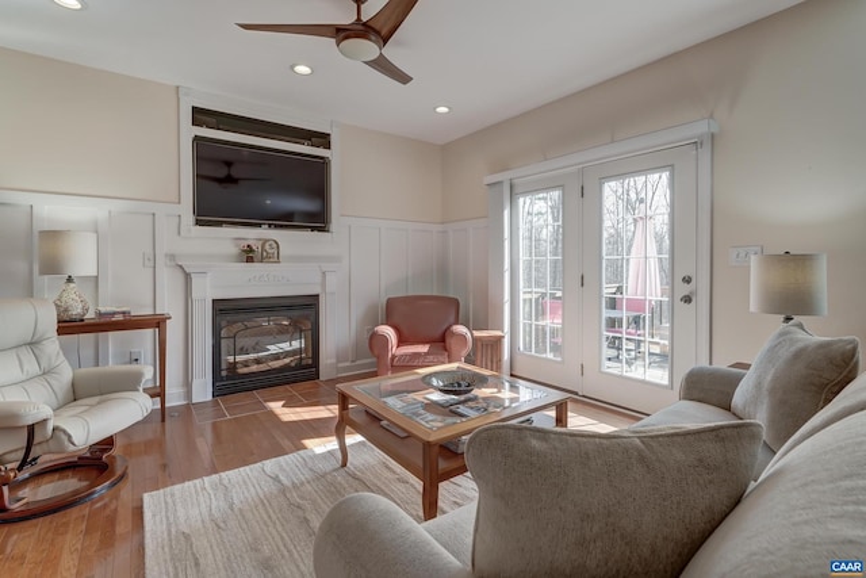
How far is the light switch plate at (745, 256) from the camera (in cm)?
266.1
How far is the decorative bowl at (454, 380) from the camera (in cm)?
222.1
